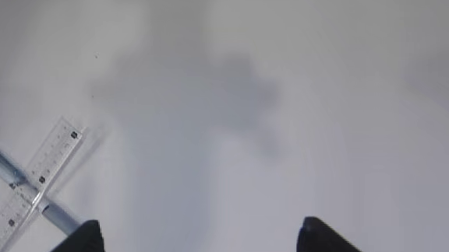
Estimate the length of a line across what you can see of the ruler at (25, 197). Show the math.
Real size ≈ 3.0 cm
Opposite edges: (14, 189), (40, 208)
Apparent size = √((40 - 14)² + (208 - 189)²) = 32 px
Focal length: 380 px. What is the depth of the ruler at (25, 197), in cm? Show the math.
Depth = focal length × real size / apparent size = 380 × 3.0 / 32 = 35.6 cm
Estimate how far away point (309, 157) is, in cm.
33.1
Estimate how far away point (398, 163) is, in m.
0.32
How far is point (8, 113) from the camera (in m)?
0.36
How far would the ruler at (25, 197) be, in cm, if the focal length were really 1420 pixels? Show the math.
Depth = focal length × real size / apparent size = 1420 × 3.0 / 32 = 133.1 cm
